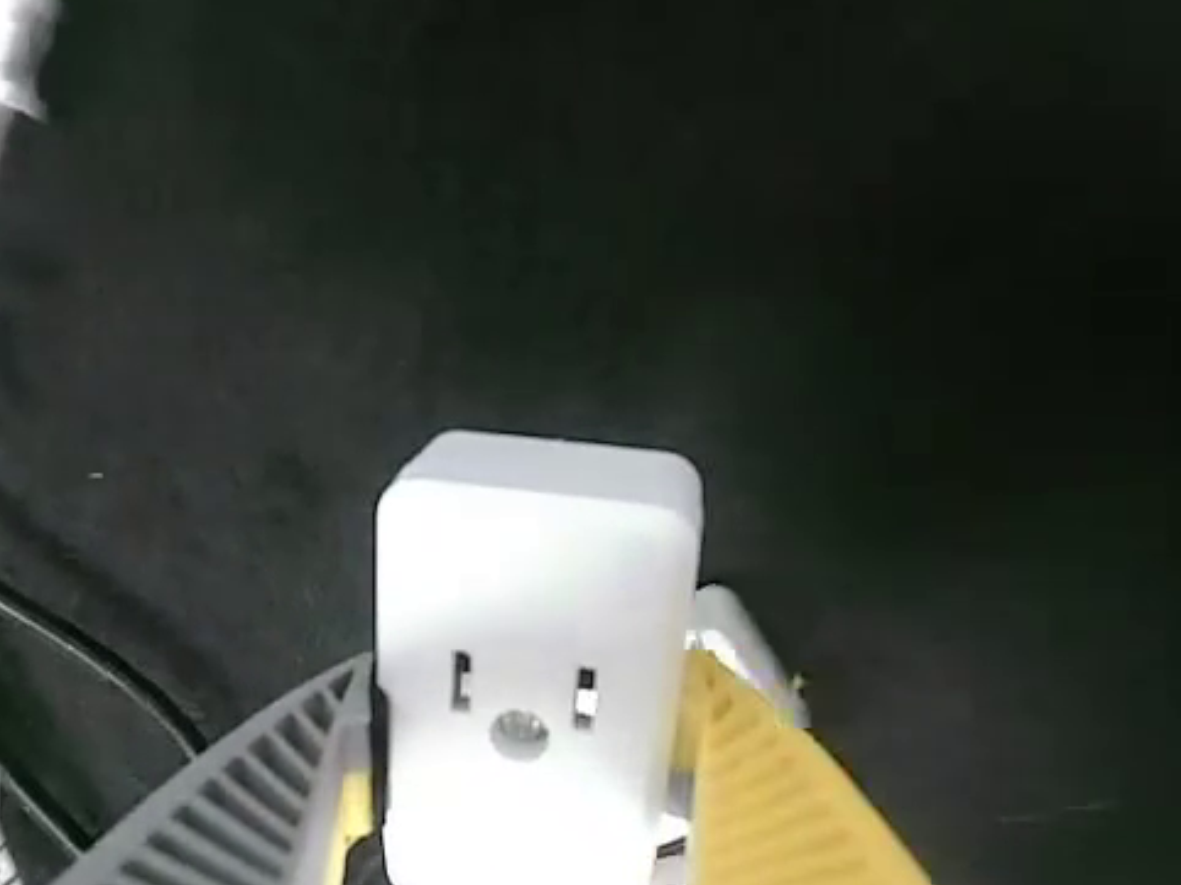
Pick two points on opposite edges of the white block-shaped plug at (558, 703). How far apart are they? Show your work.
Real span ≈ 3.2 cm
Endpoints: (379, 685), (674, 716)
Apparent span = sqrt((674 - 379)^2 + (716 - 685)^2) = 297 px
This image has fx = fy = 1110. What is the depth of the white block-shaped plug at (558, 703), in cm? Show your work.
Distance = focal length * real span / apparent span = 1110 * 3.2 / 297 = 12.0 cm
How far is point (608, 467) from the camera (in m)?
0.118
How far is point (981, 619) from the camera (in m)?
0.175
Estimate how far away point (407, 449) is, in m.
0.188
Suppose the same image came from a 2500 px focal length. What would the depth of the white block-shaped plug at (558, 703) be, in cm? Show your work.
Distance = focal length * real span / apparent span = 2500 * 3.2 / 297 = 26.9 cm
